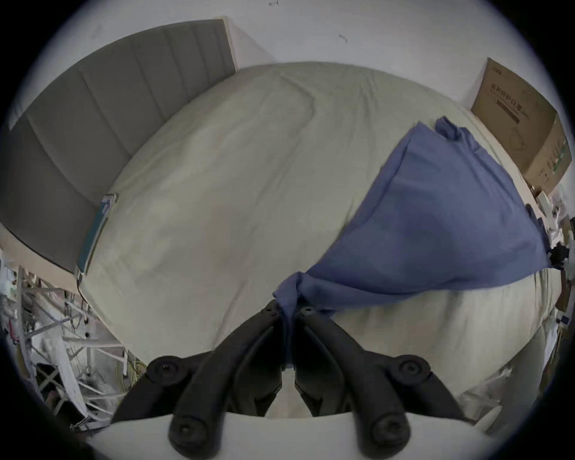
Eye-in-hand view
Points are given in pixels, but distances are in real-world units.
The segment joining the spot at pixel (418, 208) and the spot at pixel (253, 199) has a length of 185 millimeters.
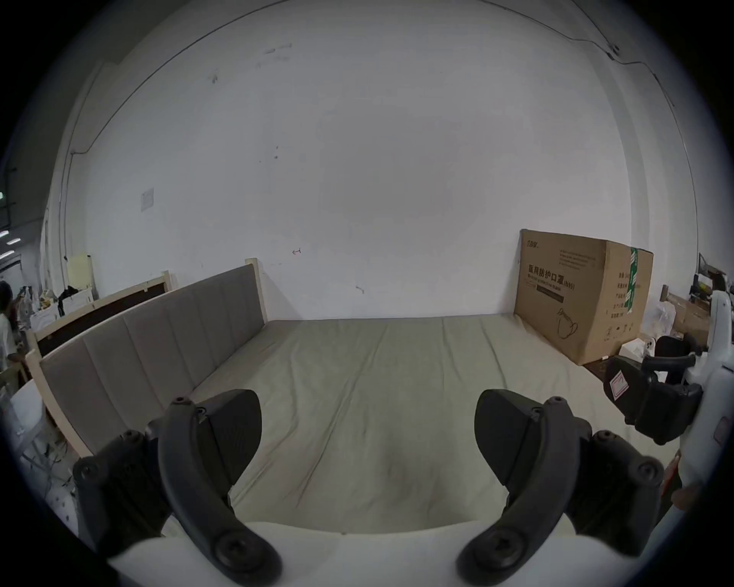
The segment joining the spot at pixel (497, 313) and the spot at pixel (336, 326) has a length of 930 millimeters.
